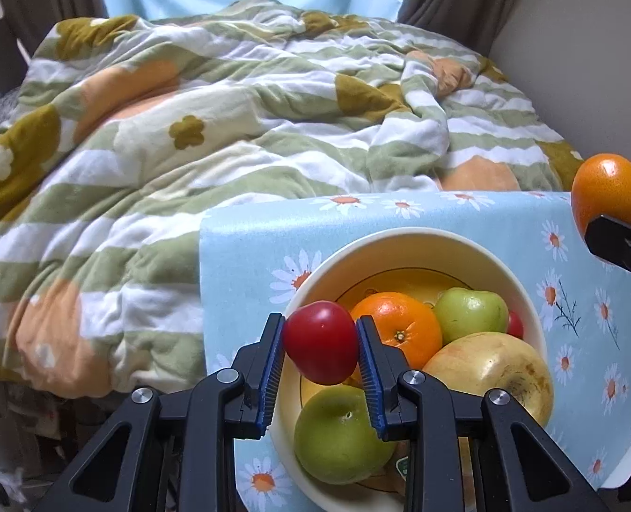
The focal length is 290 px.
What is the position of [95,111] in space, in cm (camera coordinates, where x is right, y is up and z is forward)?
(-43.9, 28.0, 39.2)

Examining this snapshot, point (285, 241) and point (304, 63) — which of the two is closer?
point (285, 241)

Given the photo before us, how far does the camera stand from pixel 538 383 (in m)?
0.082

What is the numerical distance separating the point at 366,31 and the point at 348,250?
2.906 feet

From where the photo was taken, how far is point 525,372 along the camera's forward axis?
0.085m

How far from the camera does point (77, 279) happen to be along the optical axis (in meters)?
0.344

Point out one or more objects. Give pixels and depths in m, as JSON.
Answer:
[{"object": "small red fruit", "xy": [321, 342], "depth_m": 0.101}, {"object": "cream bowl", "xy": [417, 239], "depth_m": 0.184}]

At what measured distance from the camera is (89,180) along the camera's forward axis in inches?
14.64

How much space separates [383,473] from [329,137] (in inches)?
20.11

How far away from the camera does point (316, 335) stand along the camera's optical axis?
0.332 ft

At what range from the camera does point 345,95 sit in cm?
50.6

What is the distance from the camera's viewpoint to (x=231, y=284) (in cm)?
19.0

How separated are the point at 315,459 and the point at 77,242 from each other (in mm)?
488

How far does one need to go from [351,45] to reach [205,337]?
2.798ft

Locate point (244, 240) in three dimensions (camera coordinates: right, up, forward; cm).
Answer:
(-5.2, 1.2, 20.6)

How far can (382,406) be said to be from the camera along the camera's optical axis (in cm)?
7.1

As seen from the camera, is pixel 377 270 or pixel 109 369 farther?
pixel 109 369

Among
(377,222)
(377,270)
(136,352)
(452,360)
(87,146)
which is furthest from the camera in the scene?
(87,146)
